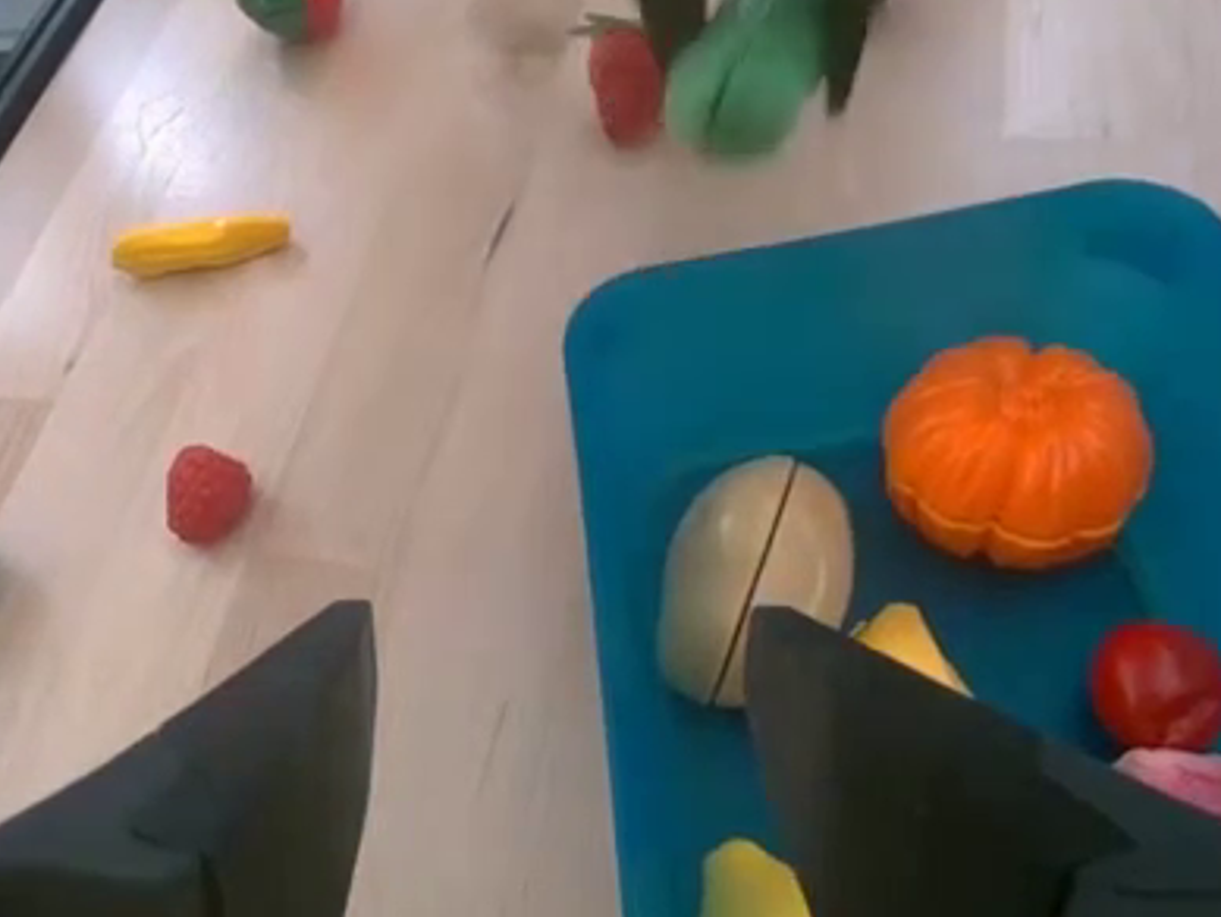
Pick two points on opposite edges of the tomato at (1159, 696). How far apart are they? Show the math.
Physical size: about 2.5 cm
Edges: (1159, 623), (1159, 748)
Size in the image = 748 - 623 = 125 px
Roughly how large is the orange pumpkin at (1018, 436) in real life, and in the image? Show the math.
Physical size: about 4.7 cm
Edges: (992, 562), (1037, 347)
Size in the image = sqrt((1037 - 992)^2 + (562 - 347)^2) = 220 px
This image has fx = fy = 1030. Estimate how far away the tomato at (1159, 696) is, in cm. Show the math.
Distance = focal length * physical size / size in the image = 1030 * 2.5 / 125 = 20.6 cm
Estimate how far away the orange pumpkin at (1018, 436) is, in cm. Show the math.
Distance = focal length * physical size / size in the image = 1030 * 4.7 / 220 = 22.0 cm
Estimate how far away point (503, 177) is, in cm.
35.2
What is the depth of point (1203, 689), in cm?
19.9
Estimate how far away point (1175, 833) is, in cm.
6.2
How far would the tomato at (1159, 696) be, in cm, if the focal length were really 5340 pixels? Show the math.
Distance = focal length * physical size / size in the image = 5340 * 2.5 / 125 = 106.8 cm
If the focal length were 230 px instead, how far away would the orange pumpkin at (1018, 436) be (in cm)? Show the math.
Distance = focal length * physical size / size in the image = 230 * 4.7 / 220 = 4.9 cm
